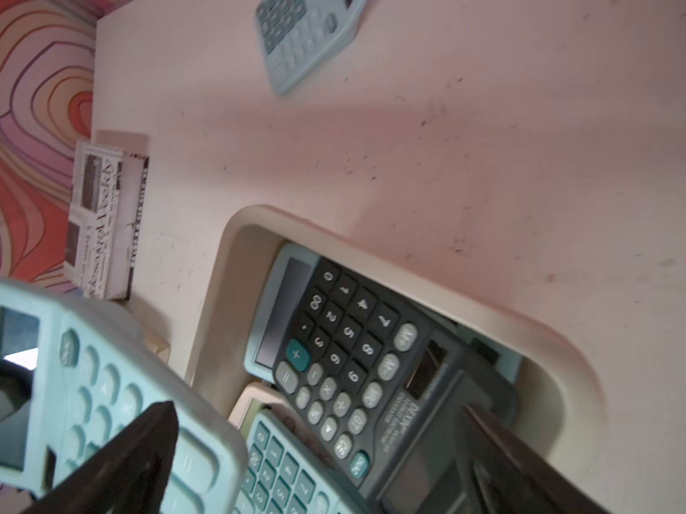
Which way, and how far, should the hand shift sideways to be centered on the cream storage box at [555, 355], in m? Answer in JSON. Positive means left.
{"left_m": -0.092}
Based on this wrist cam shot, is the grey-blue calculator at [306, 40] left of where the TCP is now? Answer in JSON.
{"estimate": true}
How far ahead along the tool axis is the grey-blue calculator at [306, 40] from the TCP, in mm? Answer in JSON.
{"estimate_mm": 325}
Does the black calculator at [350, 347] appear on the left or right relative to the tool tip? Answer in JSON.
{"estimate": "right"}
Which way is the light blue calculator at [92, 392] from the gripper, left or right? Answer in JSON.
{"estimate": "left"}
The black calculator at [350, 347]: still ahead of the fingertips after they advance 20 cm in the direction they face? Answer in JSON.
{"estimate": false}
